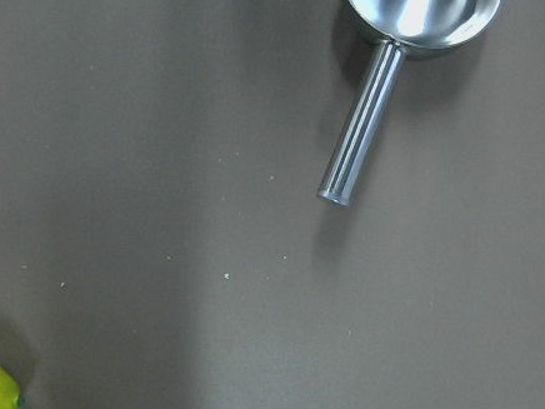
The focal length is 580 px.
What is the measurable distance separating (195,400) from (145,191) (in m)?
0.132

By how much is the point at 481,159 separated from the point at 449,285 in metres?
0.083

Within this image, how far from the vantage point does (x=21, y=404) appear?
1.120 ft

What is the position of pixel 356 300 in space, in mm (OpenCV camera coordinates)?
(53, 61, 362)

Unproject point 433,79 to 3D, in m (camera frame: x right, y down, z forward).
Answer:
(0.102, -0.080, 0.360)

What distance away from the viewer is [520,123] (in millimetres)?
360

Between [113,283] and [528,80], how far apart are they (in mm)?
291

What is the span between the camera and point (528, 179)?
0.360 meters

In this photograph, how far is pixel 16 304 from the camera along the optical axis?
36.3 centimetres

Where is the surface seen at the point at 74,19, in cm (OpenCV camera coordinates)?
(-12.0, -11.3, 36.1)

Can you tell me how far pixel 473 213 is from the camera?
0.361 meters

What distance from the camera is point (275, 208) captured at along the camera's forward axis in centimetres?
36.2

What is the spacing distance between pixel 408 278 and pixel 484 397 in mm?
91

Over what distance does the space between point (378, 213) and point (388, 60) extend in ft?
0.321

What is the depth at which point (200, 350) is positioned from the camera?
36.3 cm

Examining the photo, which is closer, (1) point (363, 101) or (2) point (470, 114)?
(1) point (363, 101)

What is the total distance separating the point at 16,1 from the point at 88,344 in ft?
0.696

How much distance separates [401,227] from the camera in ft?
1.186

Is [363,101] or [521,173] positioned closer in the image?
[363,101]

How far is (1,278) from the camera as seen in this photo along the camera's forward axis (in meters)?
0.363

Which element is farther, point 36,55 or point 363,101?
point 36,55
